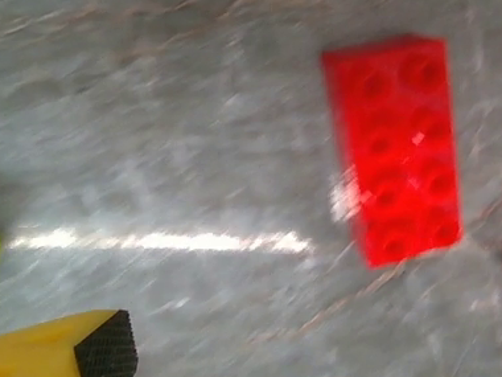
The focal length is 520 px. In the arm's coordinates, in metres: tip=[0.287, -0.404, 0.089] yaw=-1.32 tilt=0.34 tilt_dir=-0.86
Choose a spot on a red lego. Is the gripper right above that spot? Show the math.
Red lego: at (394, 150)
Where the gripper would land: (264, 191)
Offset right in the picture ≈ 0.034 m
Offset up in the picture ≈ 0.016 m
Picture right, in the arm's axes = (cos(yaw), sin(yaw)) = (cos(-1.32), sin(-1.32)) = (0.248, -0.969)
Picture up, in the arm's axes = (-sin(yaw), cos(yaw)) = (0.969, 0.248)
Move = offset right × picture right + offset up × picture up = 0.034 × (0.248, -0.969) + 0.016 × (0.969, 0.248) = (0.024, -0.029) m
New position = tip + move = (0.287, -0.404) + (0.024, -0.029) = (0.311, -0.433) m
Length of the move = √(0.024² + (-0.029)²) = 0.038 m
Lined up (within 0.02 m)? 0.038 ≥ 0.02, so no
